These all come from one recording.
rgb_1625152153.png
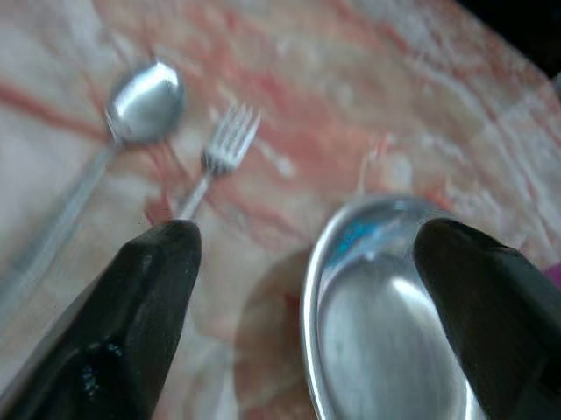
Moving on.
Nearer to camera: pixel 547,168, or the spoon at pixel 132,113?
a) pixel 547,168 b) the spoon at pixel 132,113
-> b)
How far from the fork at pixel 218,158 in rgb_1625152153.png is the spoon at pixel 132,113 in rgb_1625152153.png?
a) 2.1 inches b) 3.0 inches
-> a)
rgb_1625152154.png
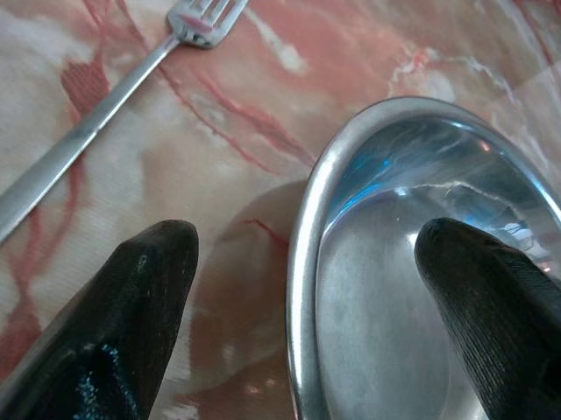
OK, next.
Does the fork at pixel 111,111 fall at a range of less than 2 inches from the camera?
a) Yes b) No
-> b)
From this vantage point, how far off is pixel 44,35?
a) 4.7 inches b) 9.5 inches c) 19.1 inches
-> a)
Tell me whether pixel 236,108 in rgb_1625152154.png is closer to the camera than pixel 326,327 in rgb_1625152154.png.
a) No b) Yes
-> a)
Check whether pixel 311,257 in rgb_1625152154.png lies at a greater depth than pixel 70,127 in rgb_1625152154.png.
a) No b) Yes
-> a)
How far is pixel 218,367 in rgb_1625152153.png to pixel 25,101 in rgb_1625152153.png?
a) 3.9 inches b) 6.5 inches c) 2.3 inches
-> b)
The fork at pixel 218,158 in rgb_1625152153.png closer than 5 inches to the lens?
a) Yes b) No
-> b)
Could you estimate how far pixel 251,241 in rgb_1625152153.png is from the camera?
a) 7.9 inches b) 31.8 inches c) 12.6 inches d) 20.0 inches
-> a)
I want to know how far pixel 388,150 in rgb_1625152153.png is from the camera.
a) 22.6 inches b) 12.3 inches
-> b)
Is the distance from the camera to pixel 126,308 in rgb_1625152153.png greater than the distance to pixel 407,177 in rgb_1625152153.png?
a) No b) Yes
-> a)
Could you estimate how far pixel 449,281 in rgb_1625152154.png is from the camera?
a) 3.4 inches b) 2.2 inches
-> a)
